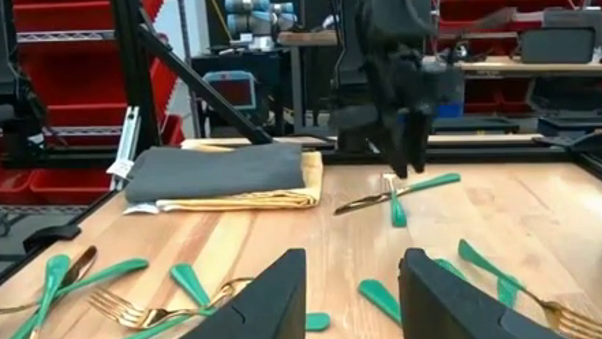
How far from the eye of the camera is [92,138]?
1.64 meters

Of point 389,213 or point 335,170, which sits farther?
point 335,170

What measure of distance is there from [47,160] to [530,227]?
839mm

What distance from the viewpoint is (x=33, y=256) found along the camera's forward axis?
501 mm

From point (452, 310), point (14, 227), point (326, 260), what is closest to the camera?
point (452, 310)

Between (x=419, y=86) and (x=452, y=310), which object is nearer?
(x=452, y=310)

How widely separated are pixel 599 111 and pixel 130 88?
3.53 metres

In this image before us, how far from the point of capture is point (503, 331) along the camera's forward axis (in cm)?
6.4

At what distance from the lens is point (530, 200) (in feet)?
1.95

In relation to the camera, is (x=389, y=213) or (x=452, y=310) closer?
(x=452, y=310)

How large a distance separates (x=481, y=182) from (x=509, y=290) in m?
0.29

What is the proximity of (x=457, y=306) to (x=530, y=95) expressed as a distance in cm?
383.9

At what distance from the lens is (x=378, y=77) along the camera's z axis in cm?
50.5

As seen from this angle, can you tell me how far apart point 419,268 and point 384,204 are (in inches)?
20.12

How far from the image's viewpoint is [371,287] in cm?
40.4

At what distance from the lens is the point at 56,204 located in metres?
1.88

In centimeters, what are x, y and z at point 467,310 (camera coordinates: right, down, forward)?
(2.8, 2.3, 7.1)

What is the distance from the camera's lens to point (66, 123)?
1644 millimetres

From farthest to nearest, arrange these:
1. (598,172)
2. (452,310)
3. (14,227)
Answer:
(14,227)
(598,172)
(452,310)

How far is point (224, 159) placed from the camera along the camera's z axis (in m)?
0.69

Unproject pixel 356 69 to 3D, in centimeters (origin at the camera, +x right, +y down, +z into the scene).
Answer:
(8.7, -15.4, 68.1)

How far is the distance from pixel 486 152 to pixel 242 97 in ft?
7.11

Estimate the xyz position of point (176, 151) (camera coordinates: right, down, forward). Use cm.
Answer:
(-20.3, -2.9, 72.6)
